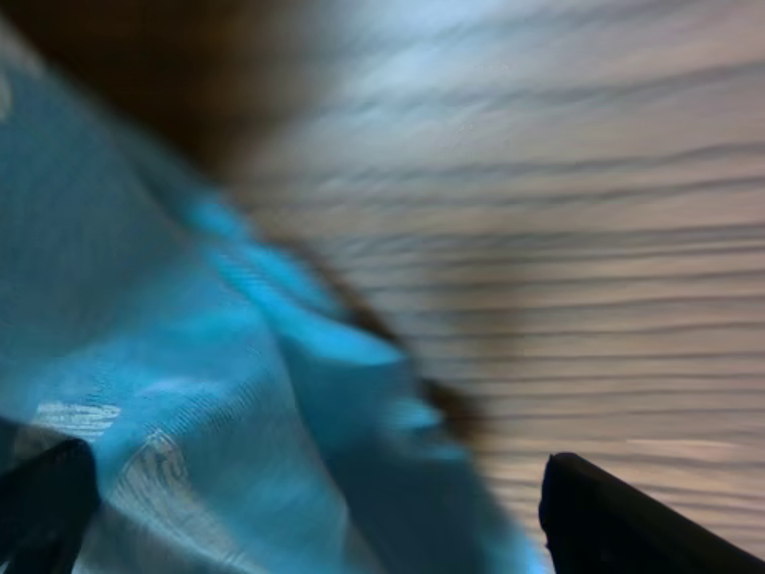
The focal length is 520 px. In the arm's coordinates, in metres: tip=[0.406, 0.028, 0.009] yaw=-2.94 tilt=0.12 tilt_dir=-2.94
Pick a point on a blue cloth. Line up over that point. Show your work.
Blue cloth: at (53, 300)
Spot straight below the gripper: (310, 421)
Error right in the image: about -0.044 m
Error up in the image: about 0.030 m
Image right, in the arm's axes = (cos(yaw), sin(yaw)) = (cos(-2.94), sin(-2.94)) = (-0.980, -0.200)
Image up, in the arm's axes = (-sin(yaw), cos(yaw)) = (0.200, -0.980)
Move = error right * image right + error up * image up = -0.044 * (-0.980, -0.200) + 0.030 * (0.200, -0.980) = (0.049, -0.021) m
New position = tip + move = (0.406, 0.028) + (0.049, -0.021) = (0.455, 0.007) m
Length of the move = sqrt(0.049^2 + (-0.021)^2) = 0.053 m
Lined up before moving (within 0.02 m)? 0.053 >= 0.02, so no
